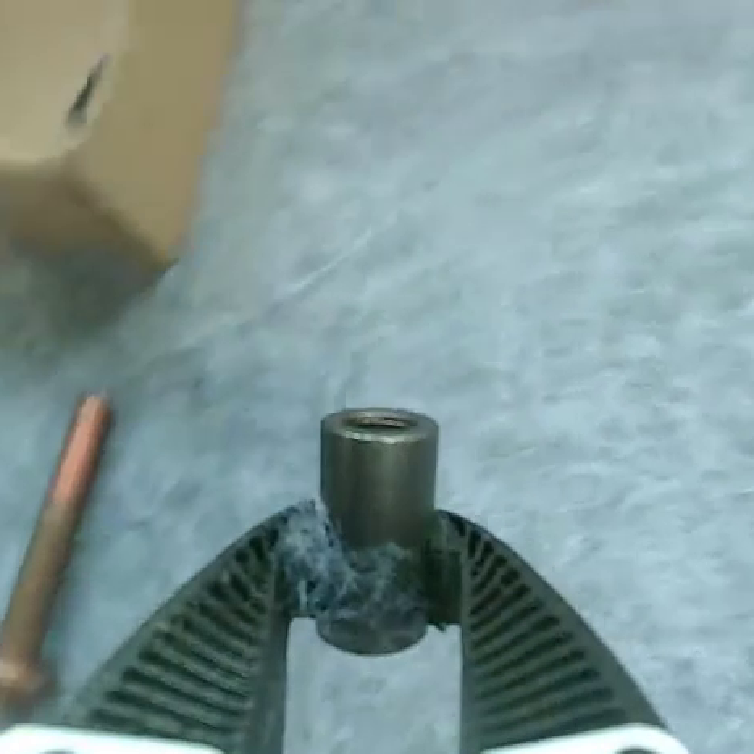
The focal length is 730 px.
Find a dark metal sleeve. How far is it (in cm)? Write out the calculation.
Pixel: (378, 481)
Endpoints: (320, 475), (434, 481)
Size in the image = sqrt((434 - 320)**2 + (481 - 475)**2) = 114 px
Physical size ~ 1.7 cm
Distance from the camera = focal length * physical size / size in the image = 730 * 1.7 / 114 = 10.9 cm
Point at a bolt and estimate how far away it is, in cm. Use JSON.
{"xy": [44, 557], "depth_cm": 17.3}
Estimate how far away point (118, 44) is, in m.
0.151
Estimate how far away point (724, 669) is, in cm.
15.4
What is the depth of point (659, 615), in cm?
15.7
